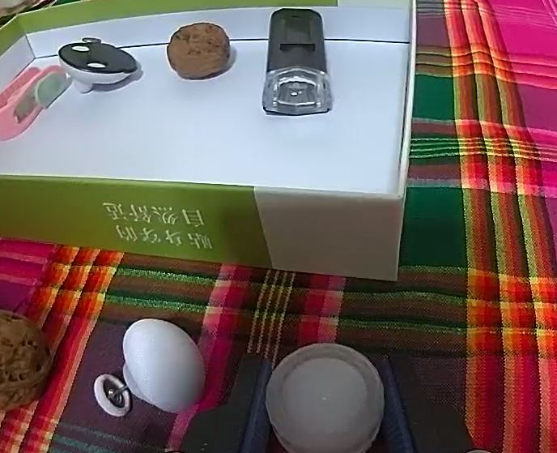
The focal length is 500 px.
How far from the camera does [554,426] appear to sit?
106mm

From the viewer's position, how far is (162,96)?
0.749 ft

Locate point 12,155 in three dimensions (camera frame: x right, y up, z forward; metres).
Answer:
(-0.131, 0.036, 0.219)

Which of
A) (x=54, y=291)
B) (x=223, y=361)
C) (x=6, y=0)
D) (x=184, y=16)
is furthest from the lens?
(x=6, y=0)

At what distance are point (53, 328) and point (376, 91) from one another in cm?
15.8

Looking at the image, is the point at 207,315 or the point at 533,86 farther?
the point at 533,86

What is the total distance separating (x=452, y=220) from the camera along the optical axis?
15.5 cm

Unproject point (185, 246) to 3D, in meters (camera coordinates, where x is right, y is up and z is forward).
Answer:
(-0.029, -0.006, 0.153)

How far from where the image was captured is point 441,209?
0.521 ft

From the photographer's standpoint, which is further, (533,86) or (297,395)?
(533,86)

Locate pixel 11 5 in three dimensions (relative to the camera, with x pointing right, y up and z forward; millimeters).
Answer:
(-246, 201, 376)

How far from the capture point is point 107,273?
0.529 ft

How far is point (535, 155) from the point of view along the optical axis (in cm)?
17.0

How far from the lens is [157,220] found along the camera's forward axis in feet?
0.477

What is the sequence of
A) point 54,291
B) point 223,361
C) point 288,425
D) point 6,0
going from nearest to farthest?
point 288,425, point 223,361, point 54,291, point 6,0

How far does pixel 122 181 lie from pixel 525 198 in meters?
0.131

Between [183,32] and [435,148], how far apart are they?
128 mm

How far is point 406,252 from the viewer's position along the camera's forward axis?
150 mm

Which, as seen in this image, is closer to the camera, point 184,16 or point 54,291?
point 54,291

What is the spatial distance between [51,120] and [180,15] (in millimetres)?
87

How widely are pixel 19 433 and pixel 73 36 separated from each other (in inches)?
9.15

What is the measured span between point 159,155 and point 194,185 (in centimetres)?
7.4

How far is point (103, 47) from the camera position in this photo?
0.244m
